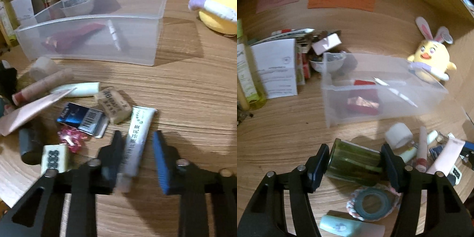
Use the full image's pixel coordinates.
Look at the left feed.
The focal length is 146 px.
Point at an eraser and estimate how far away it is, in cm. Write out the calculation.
Position in the image: (113, 106)
Opposite edges: (104, 112), (123, 97)
Apparent size = sqrt((123 - 104)**2 + (112 - 97)**2) = 24 px
True size ~ 2.5 cm
Distance from the camera = focal length * true size / apparent size = 146 * 2.5 / 24 = 15.2 cm
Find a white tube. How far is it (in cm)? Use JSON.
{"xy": [139, 134], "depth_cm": 12.6}
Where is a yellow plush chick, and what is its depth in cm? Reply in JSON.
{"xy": [228, 3], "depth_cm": 17.9}
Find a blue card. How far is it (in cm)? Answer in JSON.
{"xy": [82, 117], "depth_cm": 13.9}
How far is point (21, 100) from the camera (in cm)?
13.0
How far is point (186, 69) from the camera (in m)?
0.19
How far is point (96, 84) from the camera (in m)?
0.16
